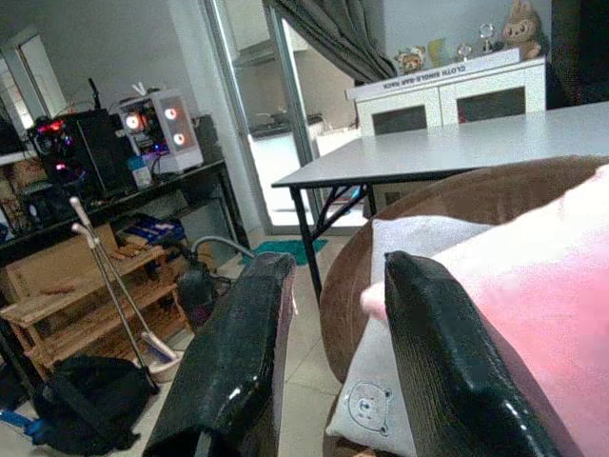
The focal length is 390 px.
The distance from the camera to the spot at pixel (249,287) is 0.076 m.
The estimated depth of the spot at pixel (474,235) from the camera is 0.642 m.
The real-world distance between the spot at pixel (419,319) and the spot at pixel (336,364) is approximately 0.730 m.
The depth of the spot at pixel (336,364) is 0.760 m.
